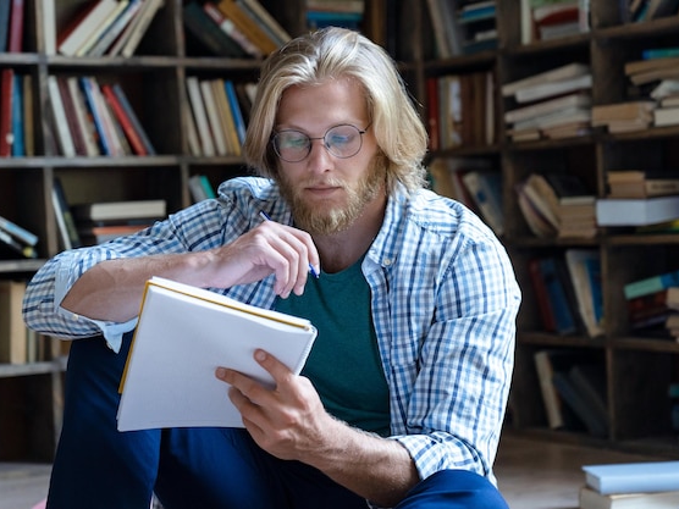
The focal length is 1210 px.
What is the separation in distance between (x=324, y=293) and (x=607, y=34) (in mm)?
1952

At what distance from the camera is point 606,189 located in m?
3.72

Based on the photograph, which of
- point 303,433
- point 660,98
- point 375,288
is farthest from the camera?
point 660,98

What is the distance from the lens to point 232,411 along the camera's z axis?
175 centimetres

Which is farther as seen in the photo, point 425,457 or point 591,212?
point 591,212

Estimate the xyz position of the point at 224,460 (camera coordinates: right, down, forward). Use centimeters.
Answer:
(-19, 34, 199)

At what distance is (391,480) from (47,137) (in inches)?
92.6

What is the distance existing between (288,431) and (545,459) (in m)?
2.18

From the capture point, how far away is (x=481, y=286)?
6.20ft

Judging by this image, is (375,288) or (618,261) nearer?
(375,288)

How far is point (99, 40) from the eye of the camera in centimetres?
390

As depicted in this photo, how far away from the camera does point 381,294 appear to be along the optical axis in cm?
201

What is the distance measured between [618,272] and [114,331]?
2.23 meters

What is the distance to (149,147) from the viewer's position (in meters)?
4.03

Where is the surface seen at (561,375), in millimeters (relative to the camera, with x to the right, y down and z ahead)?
(729, 398, 3971)

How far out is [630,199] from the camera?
3.62 meters

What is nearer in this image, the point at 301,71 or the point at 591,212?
the point at 301,71

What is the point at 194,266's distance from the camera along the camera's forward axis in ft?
6.00

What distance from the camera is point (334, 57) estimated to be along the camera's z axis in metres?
2.04

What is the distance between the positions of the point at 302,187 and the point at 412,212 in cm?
20

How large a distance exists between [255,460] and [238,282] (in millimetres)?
361

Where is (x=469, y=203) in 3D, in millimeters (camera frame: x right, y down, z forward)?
(455, -180, 4226)

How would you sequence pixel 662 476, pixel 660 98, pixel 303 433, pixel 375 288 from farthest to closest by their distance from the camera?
pixel 660 98
pixel 662 476
pixel 375 288
pixel 303 433
